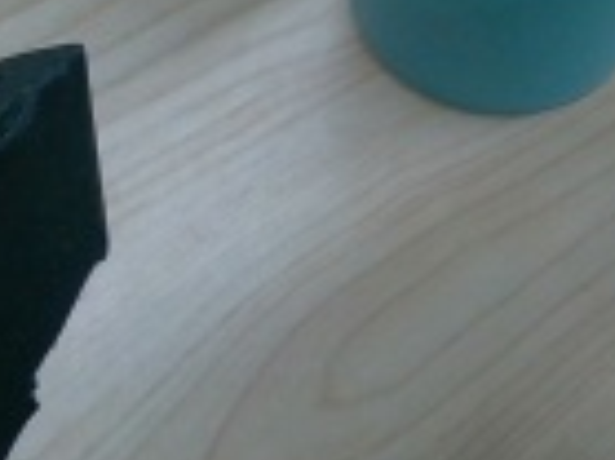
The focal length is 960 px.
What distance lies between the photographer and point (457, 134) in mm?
180

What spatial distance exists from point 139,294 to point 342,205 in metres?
0.038

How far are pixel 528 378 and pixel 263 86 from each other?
2.92 inches

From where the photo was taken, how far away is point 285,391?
0.529ft

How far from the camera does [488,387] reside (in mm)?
159

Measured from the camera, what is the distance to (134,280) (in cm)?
17.1

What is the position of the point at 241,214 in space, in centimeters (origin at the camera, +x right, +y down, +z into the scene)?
(-1.1, -0.3, 17.5)

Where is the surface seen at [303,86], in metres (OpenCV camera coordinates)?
(-0.001, -0.028, 0.186)

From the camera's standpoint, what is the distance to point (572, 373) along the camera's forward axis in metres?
0.159

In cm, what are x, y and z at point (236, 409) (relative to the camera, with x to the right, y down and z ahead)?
(-1.1, 2.8, 16.1)

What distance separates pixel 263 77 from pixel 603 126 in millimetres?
67

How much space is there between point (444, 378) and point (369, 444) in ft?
0.053

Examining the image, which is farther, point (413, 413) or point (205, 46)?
point (205, 46)

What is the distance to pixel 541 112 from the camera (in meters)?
0.181

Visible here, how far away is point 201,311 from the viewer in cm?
16.8

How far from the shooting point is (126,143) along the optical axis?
0.183 metres

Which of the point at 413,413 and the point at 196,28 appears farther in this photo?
the point at 196,28

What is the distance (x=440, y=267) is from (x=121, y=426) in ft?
0.191

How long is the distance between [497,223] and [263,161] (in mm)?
44

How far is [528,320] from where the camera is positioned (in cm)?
16.4
